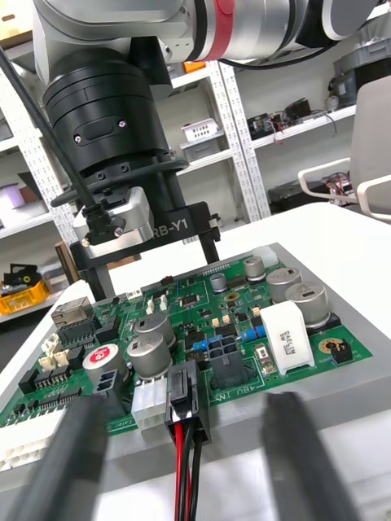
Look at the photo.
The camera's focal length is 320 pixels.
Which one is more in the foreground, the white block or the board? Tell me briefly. Looks like the white block.
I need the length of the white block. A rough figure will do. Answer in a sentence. It's about 3 centimetres long.
